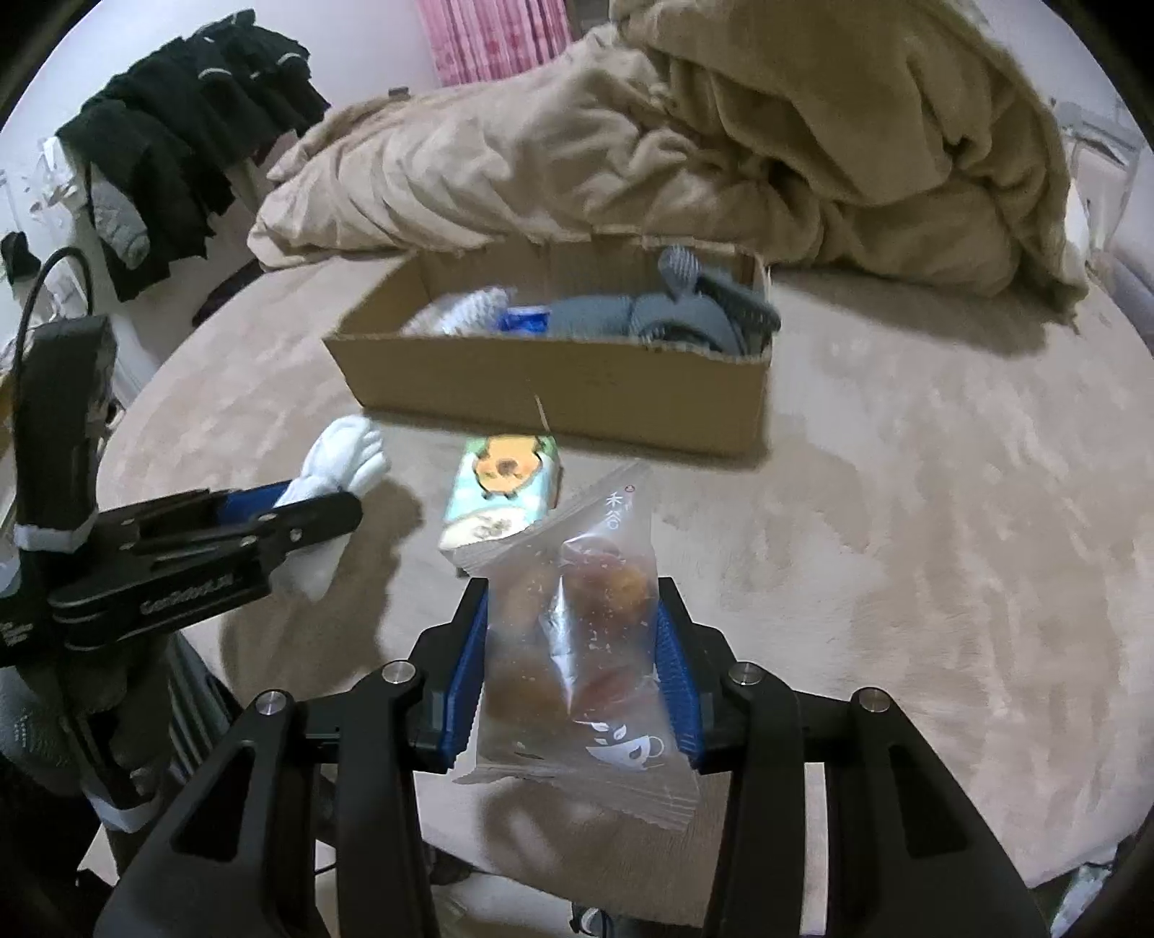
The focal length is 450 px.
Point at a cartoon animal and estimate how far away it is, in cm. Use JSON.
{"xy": [506, 464], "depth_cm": 20.6}
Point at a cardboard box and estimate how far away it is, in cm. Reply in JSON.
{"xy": [611, 389], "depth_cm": 20.6}
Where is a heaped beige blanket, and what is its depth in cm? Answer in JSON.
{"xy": [831, 164], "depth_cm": 25.6}
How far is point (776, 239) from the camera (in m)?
0.324
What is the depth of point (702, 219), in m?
0.337
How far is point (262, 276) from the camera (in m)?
0.644
